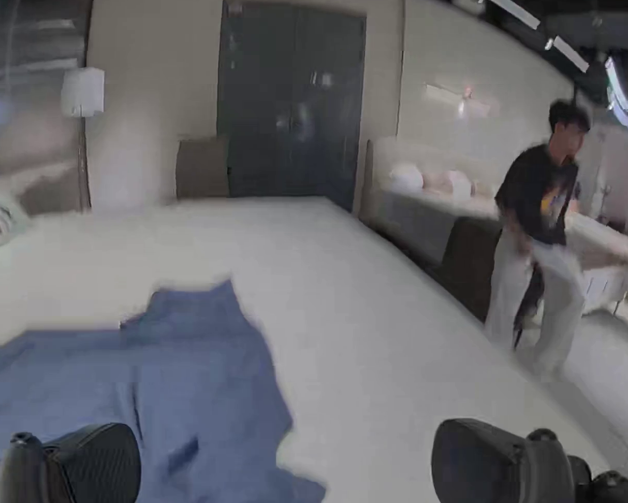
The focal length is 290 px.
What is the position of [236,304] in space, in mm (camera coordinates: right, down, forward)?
(-137, 94, 503)

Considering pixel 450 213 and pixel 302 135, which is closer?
pixel 450 213

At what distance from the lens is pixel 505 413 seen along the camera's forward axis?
0.305 m

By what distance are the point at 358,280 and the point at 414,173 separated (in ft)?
7.728

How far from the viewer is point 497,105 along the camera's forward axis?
3141 millimetres

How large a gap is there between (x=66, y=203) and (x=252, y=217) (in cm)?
209.7

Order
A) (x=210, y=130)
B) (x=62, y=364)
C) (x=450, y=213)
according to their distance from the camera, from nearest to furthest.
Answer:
(x=62, y=364) < (x=450, y=213) < (x=210, y=130)

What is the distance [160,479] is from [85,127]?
3.243 meters

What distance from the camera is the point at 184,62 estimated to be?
2.273 meters

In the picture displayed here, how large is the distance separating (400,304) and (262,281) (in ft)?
0.938

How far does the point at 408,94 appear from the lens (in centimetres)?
288.8

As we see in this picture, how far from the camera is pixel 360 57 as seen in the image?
8.716 ft

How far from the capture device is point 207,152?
75.15 inches

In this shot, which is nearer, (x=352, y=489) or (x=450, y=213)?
(x=352, y=489)

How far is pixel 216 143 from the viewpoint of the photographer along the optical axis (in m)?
1.918

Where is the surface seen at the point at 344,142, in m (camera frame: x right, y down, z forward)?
(0.326, -1.144, 2.956)

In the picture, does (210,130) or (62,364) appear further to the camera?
(210,130)

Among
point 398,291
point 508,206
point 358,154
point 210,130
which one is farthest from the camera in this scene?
point 358,154

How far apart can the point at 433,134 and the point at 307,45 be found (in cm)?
168.2

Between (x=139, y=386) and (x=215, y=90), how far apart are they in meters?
2.847

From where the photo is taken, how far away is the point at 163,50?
216.5 centimetres

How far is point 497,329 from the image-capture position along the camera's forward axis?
1.153 metres

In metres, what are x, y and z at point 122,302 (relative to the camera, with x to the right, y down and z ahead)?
(-0.359, 0.089, 0.469)
